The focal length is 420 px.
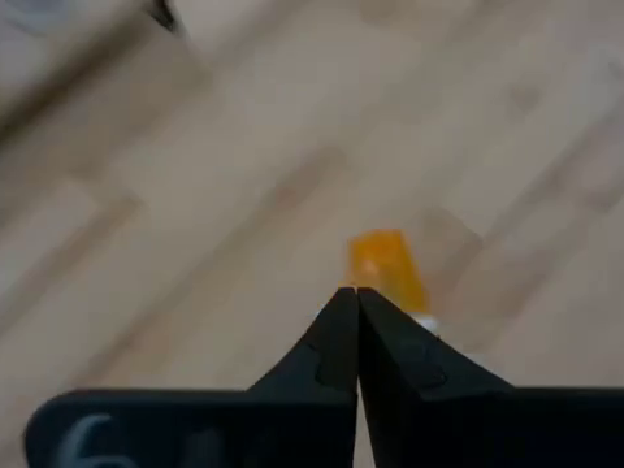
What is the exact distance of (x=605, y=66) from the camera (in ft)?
1.092

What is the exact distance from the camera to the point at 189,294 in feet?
1.003

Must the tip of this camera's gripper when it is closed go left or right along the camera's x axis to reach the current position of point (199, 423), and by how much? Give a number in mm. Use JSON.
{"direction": "left", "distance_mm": 21}

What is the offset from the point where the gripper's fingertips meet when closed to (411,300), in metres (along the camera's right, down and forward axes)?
(0.057, 0.026, 0.181)

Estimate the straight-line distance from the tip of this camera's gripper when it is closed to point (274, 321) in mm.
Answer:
195

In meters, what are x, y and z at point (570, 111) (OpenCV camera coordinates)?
(0.202, -0.096, 0.324)

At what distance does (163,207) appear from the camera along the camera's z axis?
0.327 metres

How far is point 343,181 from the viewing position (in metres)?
0.321

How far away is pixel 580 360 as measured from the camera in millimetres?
273

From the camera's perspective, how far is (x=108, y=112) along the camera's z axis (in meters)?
0.355

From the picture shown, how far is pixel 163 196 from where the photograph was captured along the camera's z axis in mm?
329

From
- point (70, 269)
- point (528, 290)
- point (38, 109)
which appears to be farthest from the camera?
point (38, 109)

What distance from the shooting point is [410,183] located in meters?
0.317

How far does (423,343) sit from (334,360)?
0.017 m

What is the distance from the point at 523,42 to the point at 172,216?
0.318 m

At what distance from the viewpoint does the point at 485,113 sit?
1.078ft

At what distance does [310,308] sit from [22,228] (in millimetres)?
235

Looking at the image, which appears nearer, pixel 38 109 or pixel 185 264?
pixel 185 264

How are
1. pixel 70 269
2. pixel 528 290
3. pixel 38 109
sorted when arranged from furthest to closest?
pixel 38 109 → pixel 70 269 → pixel 528 290

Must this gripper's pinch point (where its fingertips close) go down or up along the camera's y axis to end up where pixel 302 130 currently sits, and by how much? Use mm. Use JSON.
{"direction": "up", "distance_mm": 102}

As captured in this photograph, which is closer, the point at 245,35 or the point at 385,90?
the point at 385,90

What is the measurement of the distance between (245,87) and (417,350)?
32.3 centimetres

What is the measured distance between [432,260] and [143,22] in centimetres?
32.1

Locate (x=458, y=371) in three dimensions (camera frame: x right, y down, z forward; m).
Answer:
(0.023, 0.021, 0.064)

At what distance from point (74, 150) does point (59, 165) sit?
1.8cm

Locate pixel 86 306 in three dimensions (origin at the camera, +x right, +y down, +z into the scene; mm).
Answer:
(-165, 53, 309)

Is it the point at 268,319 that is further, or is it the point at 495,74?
the point at 495,74
